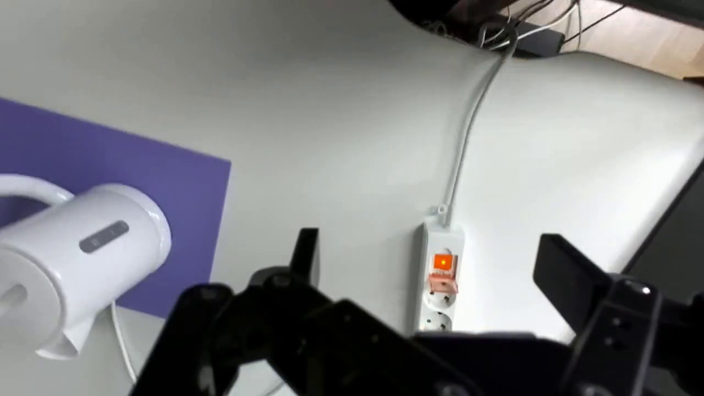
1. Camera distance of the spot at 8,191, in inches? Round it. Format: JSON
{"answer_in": 18}
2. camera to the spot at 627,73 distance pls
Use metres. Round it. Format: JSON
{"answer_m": 0.45}
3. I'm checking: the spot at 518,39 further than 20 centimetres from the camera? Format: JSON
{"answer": true}
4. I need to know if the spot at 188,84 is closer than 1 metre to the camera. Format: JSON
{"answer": true}
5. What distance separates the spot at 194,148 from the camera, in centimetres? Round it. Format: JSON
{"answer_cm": 51}
